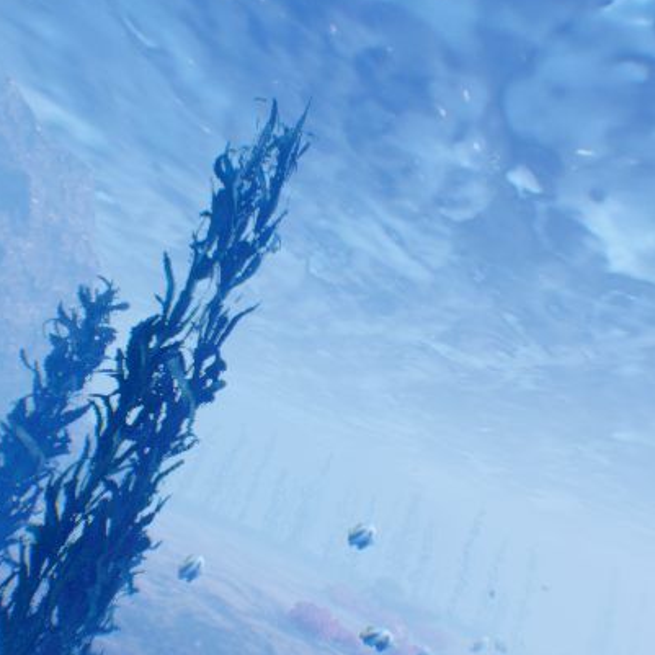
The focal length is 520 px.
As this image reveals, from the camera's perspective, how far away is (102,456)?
500 cm

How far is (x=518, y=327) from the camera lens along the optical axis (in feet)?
68.1

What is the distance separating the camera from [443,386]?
30375 mm

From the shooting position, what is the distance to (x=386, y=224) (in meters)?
17.8

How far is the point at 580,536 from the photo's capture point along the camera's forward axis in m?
59.4

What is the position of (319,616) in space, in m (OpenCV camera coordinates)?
(-0.25, 8.43, 14.51)

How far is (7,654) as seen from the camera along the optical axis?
4347mm

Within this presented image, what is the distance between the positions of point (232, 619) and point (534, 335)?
15074mm

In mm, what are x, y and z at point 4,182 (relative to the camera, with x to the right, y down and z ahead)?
(-11436, -5047, 18410)

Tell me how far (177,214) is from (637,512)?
39.0 m

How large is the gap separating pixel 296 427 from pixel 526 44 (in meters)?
59.3

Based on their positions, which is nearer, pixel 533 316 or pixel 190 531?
pixel 533 316

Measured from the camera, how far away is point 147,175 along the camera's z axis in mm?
20965

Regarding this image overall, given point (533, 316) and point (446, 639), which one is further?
point (446, 639)

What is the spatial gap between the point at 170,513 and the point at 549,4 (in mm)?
30211

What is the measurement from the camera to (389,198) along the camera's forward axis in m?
16.5

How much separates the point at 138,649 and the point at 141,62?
1485cm

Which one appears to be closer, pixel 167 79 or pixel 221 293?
pixel 221 293

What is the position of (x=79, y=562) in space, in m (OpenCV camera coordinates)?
(-2.40, 2.28, 4.76)

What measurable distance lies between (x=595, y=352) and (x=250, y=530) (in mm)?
30119

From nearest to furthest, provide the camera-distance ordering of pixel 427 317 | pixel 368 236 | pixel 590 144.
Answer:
pixel 590 144, pixel 368 236, pixel 427 317

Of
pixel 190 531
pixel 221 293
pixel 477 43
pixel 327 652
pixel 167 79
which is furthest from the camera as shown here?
pixel 190 531

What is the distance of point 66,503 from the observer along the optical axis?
4.96 meters
